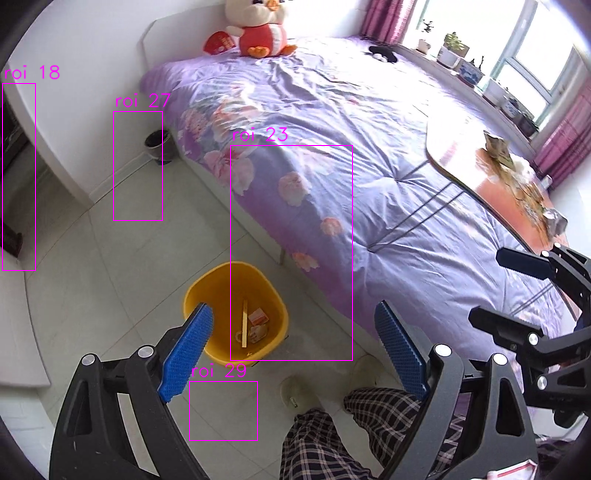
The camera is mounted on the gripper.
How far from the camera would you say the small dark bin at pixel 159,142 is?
The small dark bin at pixel 159,142 sits about 39.9in away.
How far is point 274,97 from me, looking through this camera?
The depth is 25.7in.
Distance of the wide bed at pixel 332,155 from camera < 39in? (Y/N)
Y
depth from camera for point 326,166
Depth: 20.1in.
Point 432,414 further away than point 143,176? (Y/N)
N
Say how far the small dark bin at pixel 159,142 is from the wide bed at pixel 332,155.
About 40.8in apart.
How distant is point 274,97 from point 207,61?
Straight line: 17.3in.
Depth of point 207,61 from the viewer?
The camera is 27.5in from point 207,61.
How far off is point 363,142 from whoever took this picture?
I'd say 23.7in.
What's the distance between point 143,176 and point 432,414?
Looks like 54.9in.
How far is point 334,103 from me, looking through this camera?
28.3in or so.
